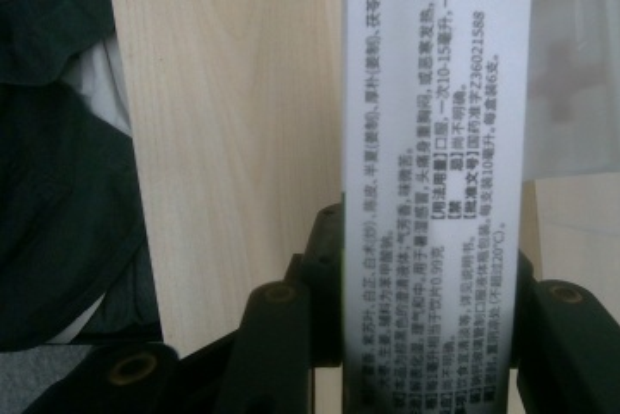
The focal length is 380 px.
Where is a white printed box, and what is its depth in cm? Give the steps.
Location: (431, 173)
Edge pixels: (344, 205), (518, 207)
Apparent span = √((518 - 344)² + (207 - 205)²) = 174 px
Physical span ≈ 3.0 cm
Distance from the camera = focal length · physical span / apparent span = 380 · 3.0 / 174 = 6.6 cm
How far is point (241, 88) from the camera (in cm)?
19.9
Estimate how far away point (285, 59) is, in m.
0.199
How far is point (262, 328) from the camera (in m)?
0.063
